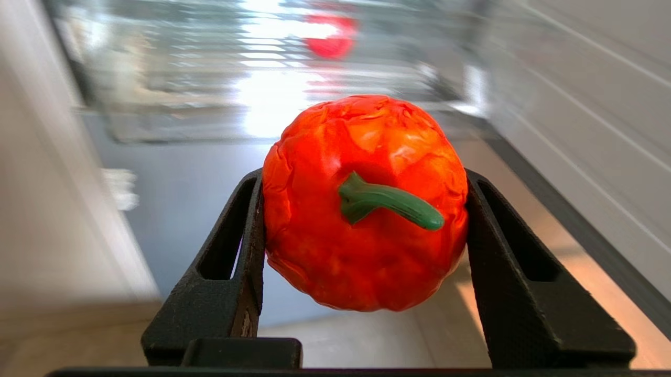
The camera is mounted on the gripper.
Do you think the spot at <356, 183> or the spot at <379, 318> is closer to the camera?
Answer:
The spot at <356, 183>
How far away does the bumpy orange-red tangerine at <361, 251> sit from the point where this was shot?
Answer:
9.4 cm
depth from camera for the spot at <347, 363>
Answer:
98.3 cm
Please compute the straight-line distance between the spot at <468, 222> and the bumpy orange-red tangerine at <361, 251>.
Answer:
3.5 cm
